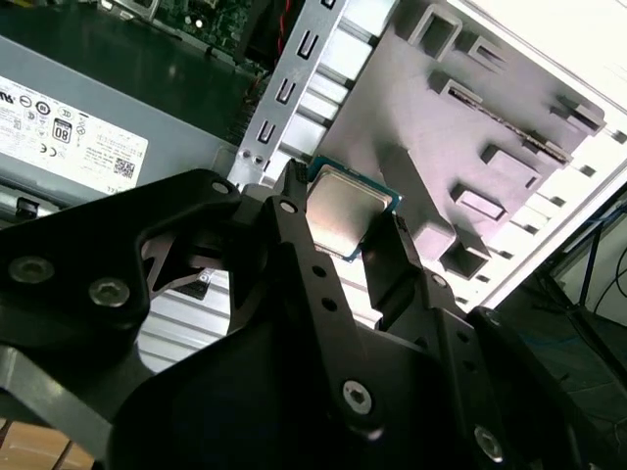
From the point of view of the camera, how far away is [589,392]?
6.589 ft

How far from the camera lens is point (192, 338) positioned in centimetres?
52.1

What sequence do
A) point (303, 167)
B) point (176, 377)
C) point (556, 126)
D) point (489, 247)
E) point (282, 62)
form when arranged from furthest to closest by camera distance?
point (489, 247), point (556, 126), point (282, 62), point (303, 167), point (176, 377)

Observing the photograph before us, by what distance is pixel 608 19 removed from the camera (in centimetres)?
31.0

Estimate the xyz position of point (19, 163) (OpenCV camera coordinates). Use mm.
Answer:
(-162, -38, 211)

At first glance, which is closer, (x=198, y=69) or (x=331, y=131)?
(x=198, y=69)

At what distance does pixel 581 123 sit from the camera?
33.1 cm

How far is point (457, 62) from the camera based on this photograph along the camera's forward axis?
325 mm

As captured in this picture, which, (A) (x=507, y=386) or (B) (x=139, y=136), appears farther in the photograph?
(B) (x=139, y=136)

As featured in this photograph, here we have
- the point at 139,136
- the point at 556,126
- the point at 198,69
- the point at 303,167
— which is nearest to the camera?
the point at 303,167

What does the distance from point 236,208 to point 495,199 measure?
1.174 ft

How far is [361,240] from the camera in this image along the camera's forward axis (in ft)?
0.51

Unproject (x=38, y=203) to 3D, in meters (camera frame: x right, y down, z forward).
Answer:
(-0.155, -0.017, 0.217)

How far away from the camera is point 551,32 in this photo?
316mm

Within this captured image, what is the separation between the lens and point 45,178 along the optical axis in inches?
8.52

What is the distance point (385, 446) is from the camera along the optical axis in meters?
0.06

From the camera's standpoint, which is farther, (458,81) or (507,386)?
(458,81)

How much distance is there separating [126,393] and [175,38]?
0.32 m

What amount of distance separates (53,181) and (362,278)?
0.34 metres

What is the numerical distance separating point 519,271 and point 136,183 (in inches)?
16.96

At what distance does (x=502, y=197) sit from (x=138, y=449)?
0.41 meters

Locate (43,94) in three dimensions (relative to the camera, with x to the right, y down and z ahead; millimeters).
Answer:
(-135, -69, 192)

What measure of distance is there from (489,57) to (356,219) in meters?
0.25
